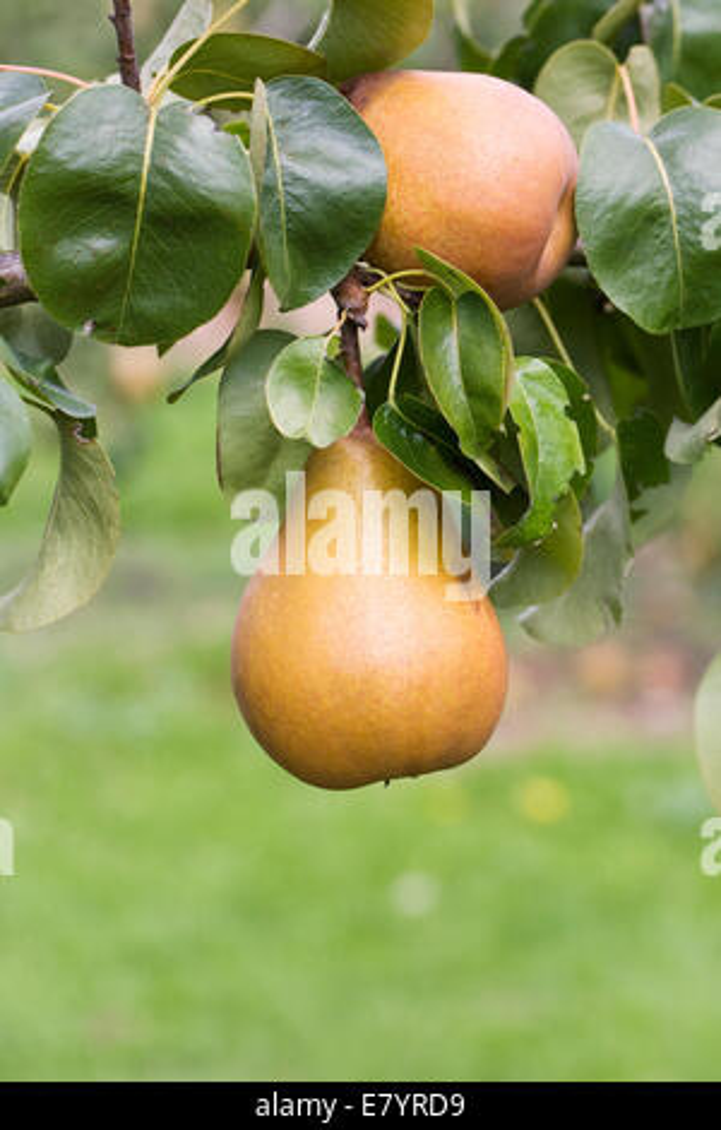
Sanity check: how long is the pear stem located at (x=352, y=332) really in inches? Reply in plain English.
Probably 1.8 inches.
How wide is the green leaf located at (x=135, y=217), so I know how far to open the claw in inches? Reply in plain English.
Best guess: 2.4 inches.
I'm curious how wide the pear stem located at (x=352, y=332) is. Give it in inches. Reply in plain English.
0.3 inches wide.
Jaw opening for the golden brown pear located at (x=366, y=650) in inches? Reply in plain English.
The golden brown pear located at (x=366, y=650): about 3.0 inches.
